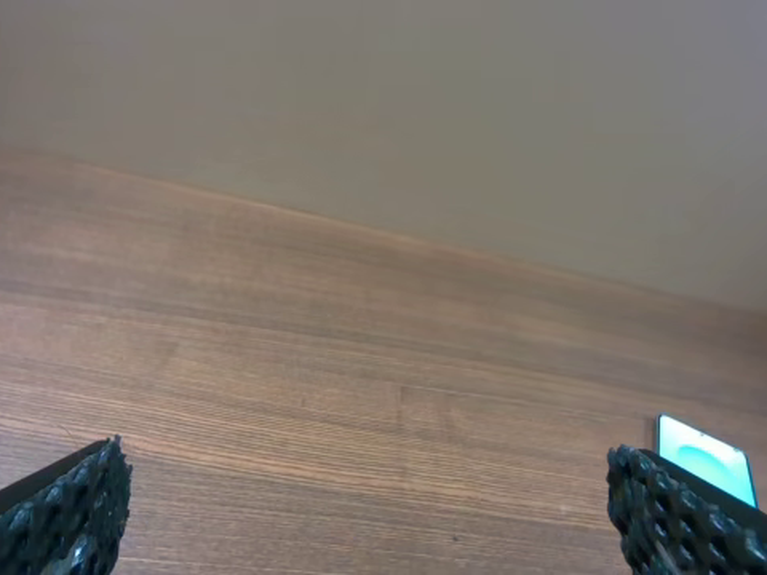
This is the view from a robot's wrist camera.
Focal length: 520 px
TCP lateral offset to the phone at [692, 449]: right: 24.4 centimeters
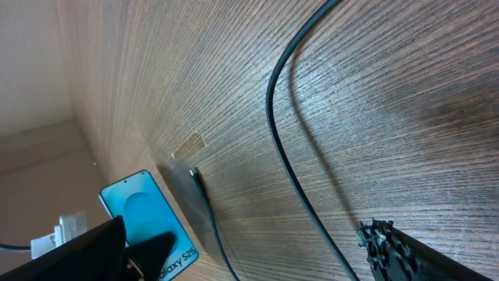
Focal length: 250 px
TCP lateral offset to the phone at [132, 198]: left: 15.0 centimeters
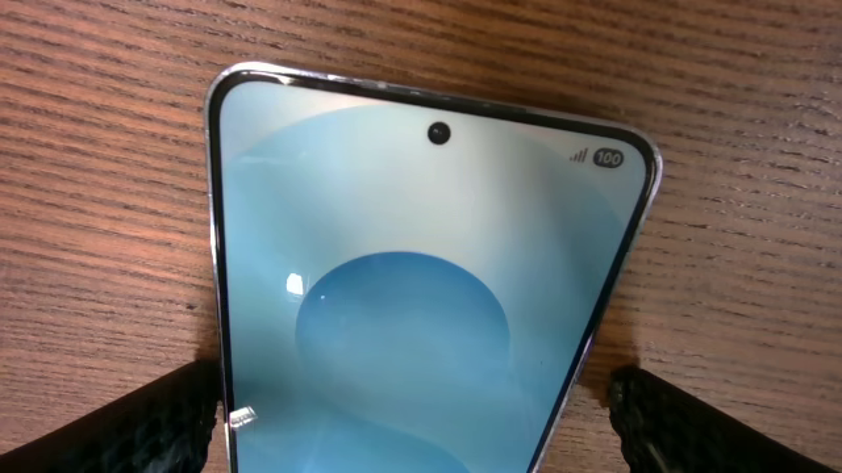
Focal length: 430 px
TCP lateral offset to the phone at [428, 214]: right: 0.2 centimeters
